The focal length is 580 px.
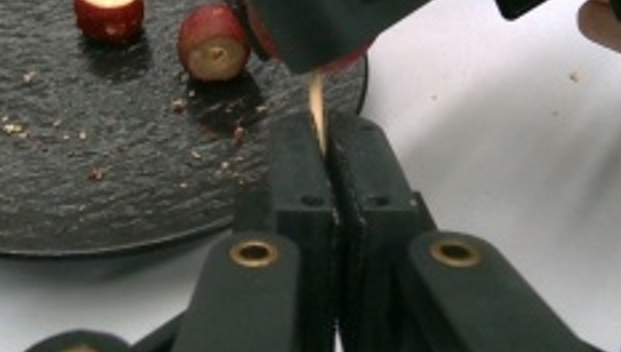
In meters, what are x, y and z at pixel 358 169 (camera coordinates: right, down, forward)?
(0.007, -0.001, 0.089)

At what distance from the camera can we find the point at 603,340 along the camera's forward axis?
187mm

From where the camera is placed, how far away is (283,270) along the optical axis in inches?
2.71

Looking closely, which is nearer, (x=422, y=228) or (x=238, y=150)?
(x=422, y=228)

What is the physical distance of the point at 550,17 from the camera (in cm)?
31.7

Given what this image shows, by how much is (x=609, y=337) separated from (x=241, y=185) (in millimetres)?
123

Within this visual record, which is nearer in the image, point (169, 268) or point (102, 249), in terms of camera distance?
point (102, 249)

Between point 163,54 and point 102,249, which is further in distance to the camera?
point 163,54

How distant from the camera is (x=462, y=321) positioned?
0.063m

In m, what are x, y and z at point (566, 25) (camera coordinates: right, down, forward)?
(0.135, -0.080, 0.312)

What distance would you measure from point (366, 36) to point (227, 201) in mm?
90

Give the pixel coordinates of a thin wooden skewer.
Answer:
(315, 110)

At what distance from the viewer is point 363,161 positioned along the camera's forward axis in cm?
9.1

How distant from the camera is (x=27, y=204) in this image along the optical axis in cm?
17.7

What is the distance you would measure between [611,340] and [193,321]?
16.7 cm

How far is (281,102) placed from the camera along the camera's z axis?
0.227 meters

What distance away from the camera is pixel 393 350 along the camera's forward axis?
3.27 inches

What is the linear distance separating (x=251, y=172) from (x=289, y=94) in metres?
0.047
